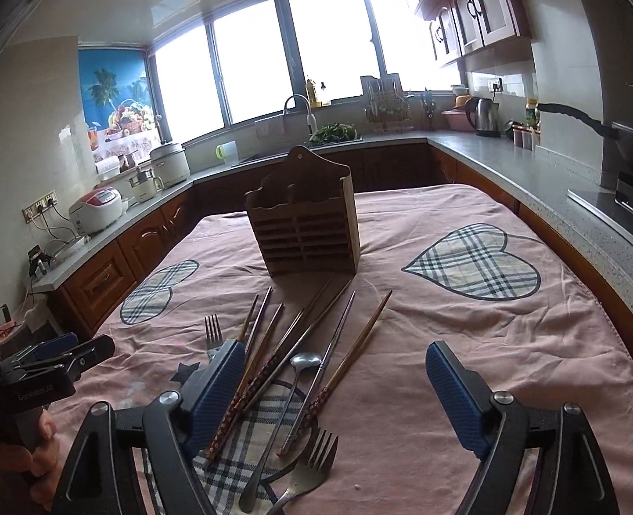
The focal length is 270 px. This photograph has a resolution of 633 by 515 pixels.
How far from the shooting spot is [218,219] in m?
0.768

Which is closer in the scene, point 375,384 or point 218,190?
point 375,384

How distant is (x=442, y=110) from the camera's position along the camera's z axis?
1.476 metres

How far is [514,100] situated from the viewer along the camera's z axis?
982mm

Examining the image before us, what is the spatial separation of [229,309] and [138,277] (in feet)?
3.427

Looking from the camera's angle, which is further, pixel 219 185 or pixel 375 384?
pixel 219 185

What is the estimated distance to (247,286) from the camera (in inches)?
16.35

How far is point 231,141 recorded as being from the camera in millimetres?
1944

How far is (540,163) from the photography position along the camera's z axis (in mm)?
582

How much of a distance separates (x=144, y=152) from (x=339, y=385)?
2482mm

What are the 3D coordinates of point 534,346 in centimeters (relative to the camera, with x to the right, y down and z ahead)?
(20.7, 8.4, 18.5)

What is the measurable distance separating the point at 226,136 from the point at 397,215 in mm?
1890

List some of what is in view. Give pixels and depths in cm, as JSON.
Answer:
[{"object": "holder", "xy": [304, 227], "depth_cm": 37.1}]

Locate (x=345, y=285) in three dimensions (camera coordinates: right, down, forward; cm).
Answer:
(3.9, 3.8, 36.3)

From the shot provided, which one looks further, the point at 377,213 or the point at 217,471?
the point at 377,213

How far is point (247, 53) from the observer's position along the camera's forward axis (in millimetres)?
1724

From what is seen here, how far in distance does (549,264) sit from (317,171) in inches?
14.67

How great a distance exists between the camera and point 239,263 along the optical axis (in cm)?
48.5
